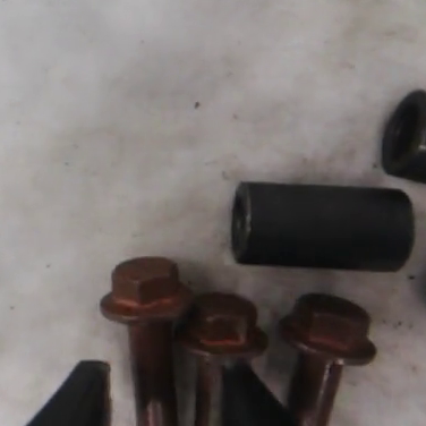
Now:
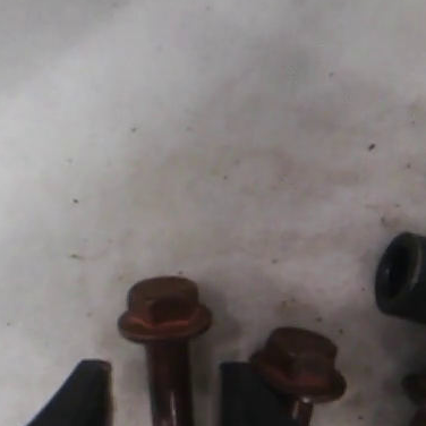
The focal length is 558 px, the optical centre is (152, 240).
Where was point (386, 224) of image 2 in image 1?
[228, 178]
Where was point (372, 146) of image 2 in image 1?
[197, 104]
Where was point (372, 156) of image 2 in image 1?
[200, 114]
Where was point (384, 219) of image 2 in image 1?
[225, 173]
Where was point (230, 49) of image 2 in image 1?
[37, 37]
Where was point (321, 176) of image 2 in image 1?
[156, 143]
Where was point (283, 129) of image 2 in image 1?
[109, 105]
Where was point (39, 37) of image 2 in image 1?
out of view
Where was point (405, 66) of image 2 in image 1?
[208, 19]
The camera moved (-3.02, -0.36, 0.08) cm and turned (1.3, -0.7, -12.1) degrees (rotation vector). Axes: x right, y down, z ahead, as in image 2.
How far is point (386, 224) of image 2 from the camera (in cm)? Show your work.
In image 1: (228, 178)
Lens distortion: small
Corrected for the turn = (228, 178) rotated by (-1.3, 0.7, 12.1) degrees = (245, 209)
Disparity in x = 245 - 386 = -141 px
Pixels from centre = 245 - 152 = 93 px
Depth = (focal length * move right - pixels from centre * move ahead) / disparity = (558 * (-3.02) - 93 * 0.08) / (-141) = (-1685.16 - 7.44) / (-141) = -1692.6 / (-141) = 12.0 cm
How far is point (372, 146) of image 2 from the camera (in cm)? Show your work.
In image 1: (197, 104)
Lens distortion: small
Corrected for the turn = (197, 104) rotated by (-1.3, 0.7, 12.1) degrees = (230, 130)
Disparity in x = 230 - 372 = -142 px
Pixels from centre = 230 - 152 = 78 px
Depth = (focal length * move right - pixels from centre * move ahead) / disparity = (558 * (-3.02) - 78 * 0.08) / (-142) = (-1685.16 - 6.24) / (-142) = -1691.4 / (-142) = 11.9 cm
